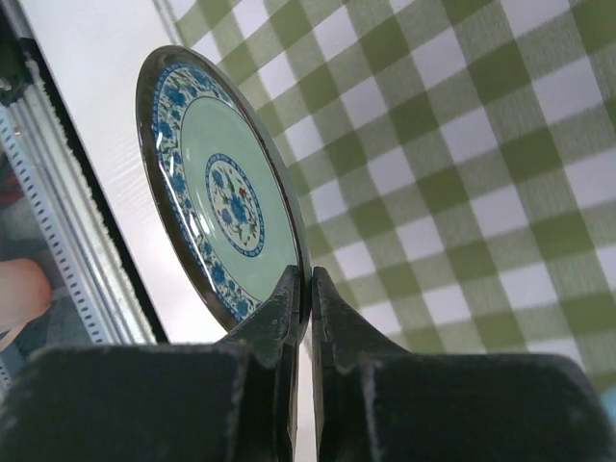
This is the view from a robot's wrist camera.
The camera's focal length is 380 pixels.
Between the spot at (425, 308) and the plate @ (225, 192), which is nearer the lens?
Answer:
the plate @ (225, 192)
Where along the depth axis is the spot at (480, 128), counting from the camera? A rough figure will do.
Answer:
about 22 cm
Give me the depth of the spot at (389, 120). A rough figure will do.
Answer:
about 24 cm
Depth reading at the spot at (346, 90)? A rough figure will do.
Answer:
about 25 cm
